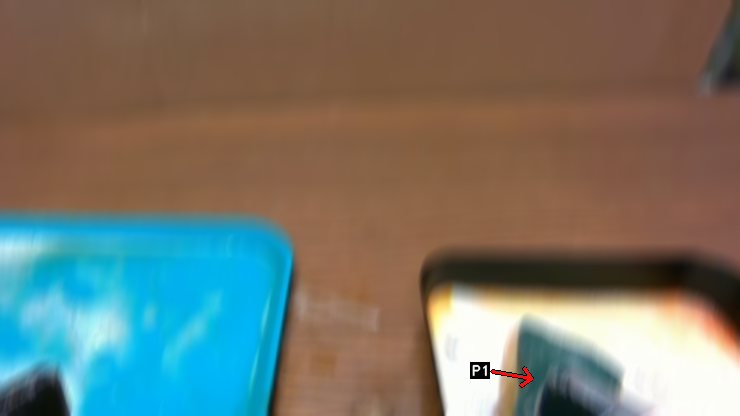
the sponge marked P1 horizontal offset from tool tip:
Right 11.9 cm
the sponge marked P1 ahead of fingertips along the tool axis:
12.3 cm
